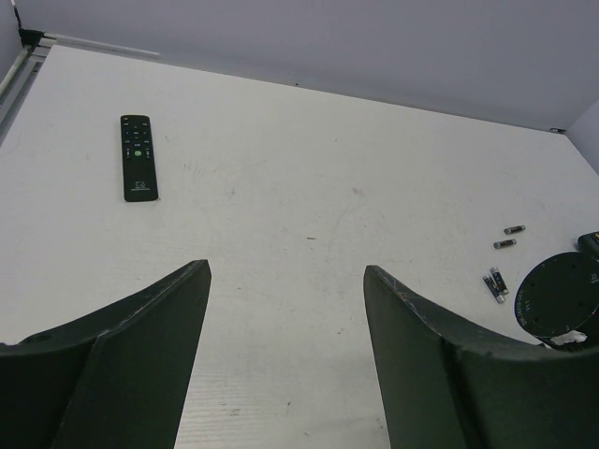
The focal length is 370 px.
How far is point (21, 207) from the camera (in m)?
0.414
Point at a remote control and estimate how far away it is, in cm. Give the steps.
Position in the image: (140, 184)
Edges: (123, 158), (154, 157)
Apparent size = sqrt((154 - 123)^2 + (158 - 157)^2) = 31 px
Real size ≈ 3.8 cm
Distance from the camera = focal length * real size / apparent size = 370 * 3.8 / 31 = 45.4 cm
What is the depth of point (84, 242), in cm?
40.8
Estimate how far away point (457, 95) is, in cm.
81.1
